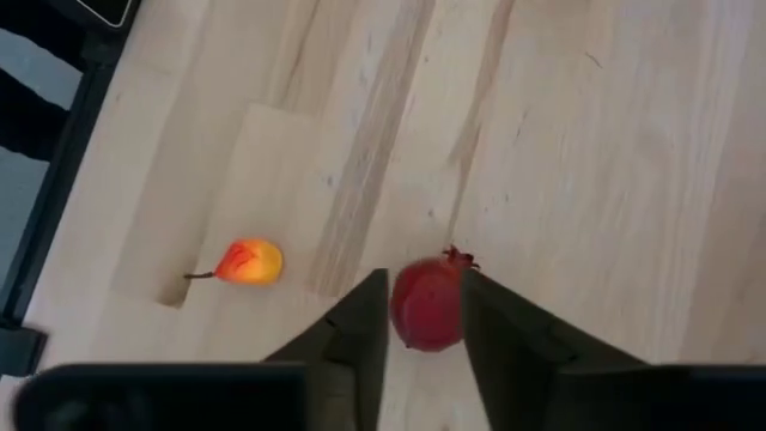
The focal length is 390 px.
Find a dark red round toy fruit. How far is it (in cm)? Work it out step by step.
Position in the image: (427, 303)
Endpoints: (419, 350), (440, 255)
Size in the image = sqrt((440 - 419)^2 + (350 - 255)^2) = 97 px
Real size ≈ 4.8 cm
Depth = focal length * real size / size in the image = 390 * 4.8 / 97 = 19.3 cm
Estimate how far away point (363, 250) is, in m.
0.227
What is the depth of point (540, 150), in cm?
22.9
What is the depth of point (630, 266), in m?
0.220
